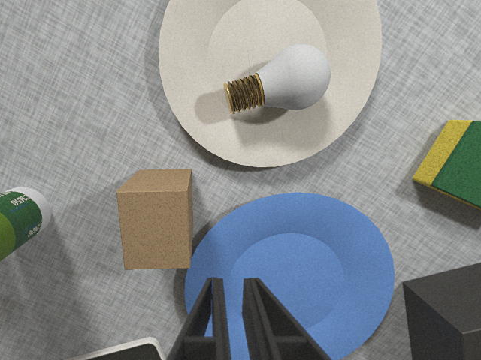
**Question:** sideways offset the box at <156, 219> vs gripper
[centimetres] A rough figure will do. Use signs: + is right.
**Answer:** -4

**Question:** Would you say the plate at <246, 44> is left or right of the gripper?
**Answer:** right

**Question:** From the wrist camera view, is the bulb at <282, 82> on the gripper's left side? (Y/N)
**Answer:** N

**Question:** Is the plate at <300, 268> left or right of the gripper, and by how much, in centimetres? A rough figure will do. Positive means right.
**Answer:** 9

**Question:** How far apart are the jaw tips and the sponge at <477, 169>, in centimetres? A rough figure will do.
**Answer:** 26

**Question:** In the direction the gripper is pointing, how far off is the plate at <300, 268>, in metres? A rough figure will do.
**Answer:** 0.16

